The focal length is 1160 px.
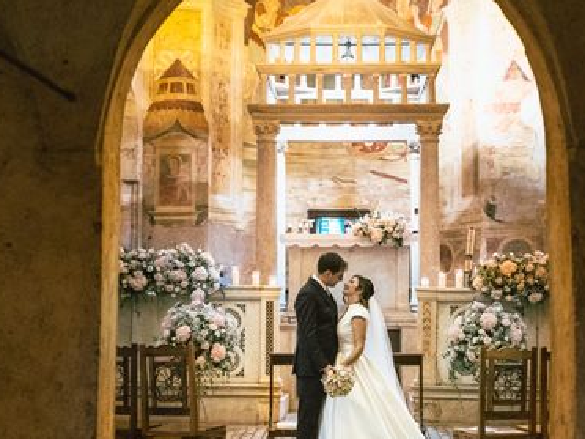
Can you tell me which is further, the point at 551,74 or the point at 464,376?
the point at 464,376

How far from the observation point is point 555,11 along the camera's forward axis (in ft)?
17.6

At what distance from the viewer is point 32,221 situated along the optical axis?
5.50 m

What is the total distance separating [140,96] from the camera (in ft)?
61.4

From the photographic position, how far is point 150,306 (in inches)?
491

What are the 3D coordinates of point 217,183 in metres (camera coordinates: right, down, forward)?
(-1.24, -0.60, 19.32)

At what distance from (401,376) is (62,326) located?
9.12m

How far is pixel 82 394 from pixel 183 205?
43.9 feet

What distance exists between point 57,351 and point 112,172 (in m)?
0.96

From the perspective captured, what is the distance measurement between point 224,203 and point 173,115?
5.86ft

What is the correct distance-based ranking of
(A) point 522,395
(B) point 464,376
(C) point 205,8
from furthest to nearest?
(C) point 205,8 > (B) point 464,376 > (A) point 522,395

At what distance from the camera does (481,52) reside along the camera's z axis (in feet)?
59.4

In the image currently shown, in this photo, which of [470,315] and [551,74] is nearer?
[551,74]

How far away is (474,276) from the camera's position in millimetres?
12547

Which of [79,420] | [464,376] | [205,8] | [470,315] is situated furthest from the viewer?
[205,8]

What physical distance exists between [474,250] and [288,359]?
7.05 m

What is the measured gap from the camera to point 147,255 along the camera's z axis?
12.0 metres

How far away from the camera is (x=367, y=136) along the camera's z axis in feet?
54.5

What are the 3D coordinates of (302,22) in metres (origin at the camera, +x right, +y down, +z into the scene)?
(0.16, -3.05, 17.96)

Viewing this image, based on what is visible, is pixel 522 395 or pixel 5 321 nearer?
pixel 5 321

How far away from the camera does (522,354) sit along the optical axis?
28.8 ft

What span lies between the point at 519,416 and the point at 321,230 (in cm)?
1330

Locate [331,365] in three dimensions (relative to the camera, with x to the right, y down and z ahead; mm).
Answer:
(320, 1212, 9575)
